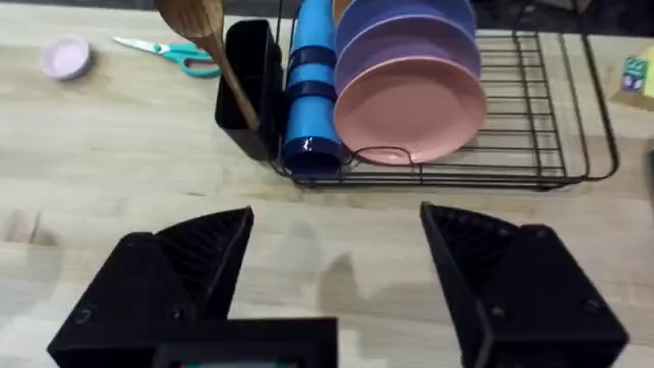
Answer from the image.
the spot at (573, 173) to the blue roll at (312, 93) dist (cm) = 37.5
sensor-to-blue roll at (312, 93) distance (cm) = 46.9
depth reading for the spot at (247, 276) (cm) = 48.4
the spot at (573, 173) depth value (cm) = 51.5
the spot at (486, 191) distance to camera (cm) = 51.0
